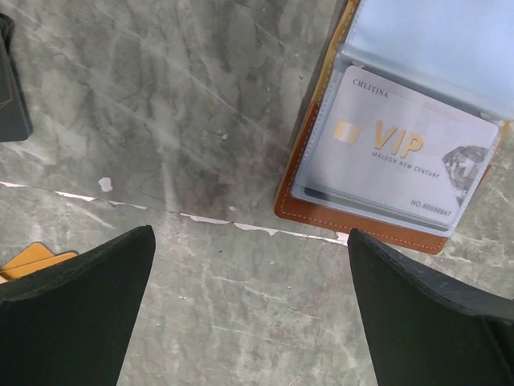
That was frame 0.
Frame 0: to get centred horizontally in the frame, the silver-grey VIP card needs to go left.
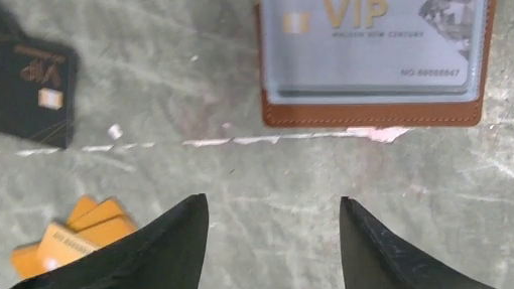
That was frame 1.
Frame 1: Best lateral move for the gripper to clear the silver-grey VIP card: left.
